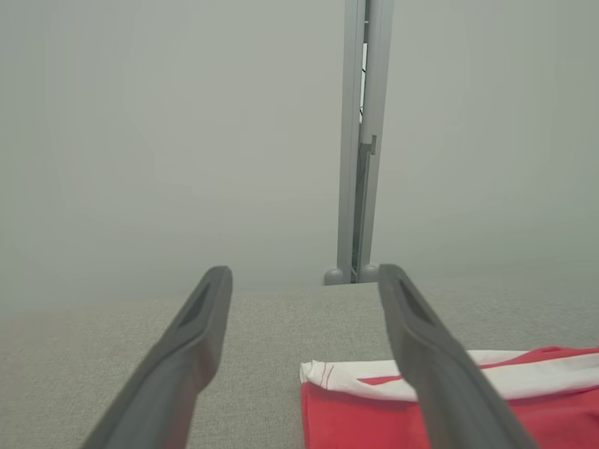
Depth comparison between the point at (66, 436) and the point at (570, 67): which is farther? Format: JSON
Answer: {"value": "point at (570, 67)"}
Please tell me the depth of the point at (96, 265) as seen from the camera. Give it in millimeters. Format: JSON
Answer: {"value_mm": 700}
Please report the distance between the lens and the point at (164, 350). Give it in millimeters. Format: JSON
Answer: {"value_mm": 75}
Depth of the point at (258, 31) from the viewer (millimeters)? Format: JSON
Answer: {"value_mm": 595}
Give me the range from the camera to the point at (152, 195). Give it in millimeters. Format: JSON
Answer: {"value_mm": 665}
